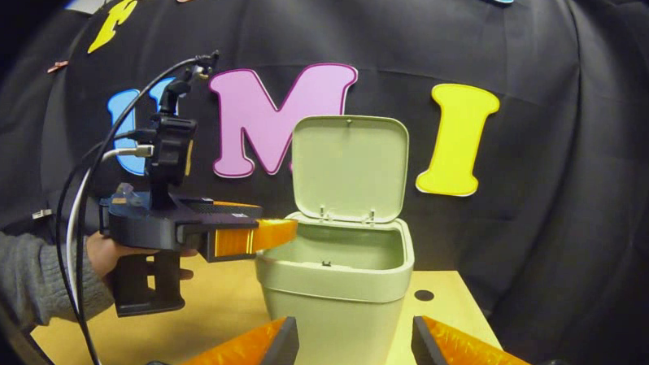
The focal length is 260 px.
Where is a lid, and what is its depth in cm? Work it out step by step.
Position in the image: (350, 147)
Opposite edges: (293, 165), (406, 171)
Size in pixels = sqrt((406 - 293)^2 + (171 - 165)^2) = 113 px
True size: about 19.2 cm
Distance from the camera = focal length * true size / size in pixels = 260 * 19.2 / 113 = 44.2 cm
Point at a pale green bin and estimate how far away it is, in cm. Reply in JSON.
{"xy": [335, 273], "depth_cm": 27.5}
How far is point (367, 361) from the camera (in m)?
0.326
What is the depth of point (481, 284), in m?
0.747
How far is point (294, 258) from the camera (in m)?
0.479
